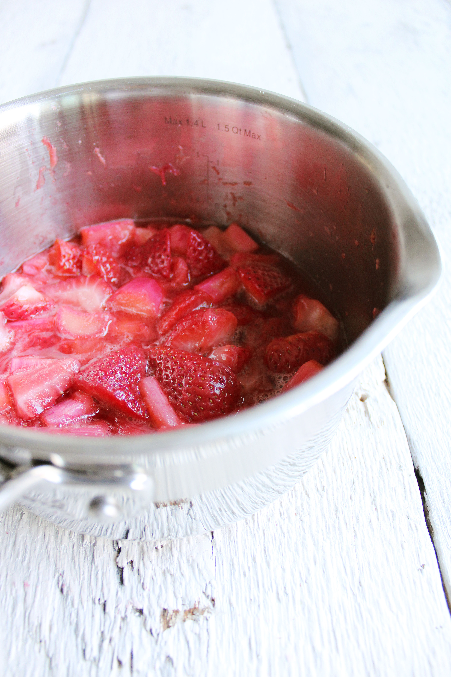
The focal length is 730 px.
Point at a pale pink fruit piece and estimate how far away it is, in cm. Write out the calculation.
Position in the image: (41, 386)
Opposite edges: (15, 404), (78, 361)
Size in pixels = √((78 - 15)² + (404 - 361)²) = 76 px
Real size ≈ 2.4 cm
Distance from the camera = focal length × real size / size in pixels = 730 × 2.4 / 76 = 23.1 cm
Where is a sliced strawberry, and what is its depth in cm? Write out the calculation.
Position in the image: (194, 383)
Opposite edges: (149, 354), (234, 408)
Size in pixels = √((234 - 149)² + (408 - 354)²) = 101 px
Real size ≈ 3.2 cm
Distance from the camera = focal length × real size / size in pixels = 730 × 3.2 / 101 = 23.1 cm
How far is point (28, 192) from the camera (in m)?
0.270
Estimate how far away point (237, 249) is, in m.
0.289
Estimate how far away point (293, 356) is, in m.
0.241
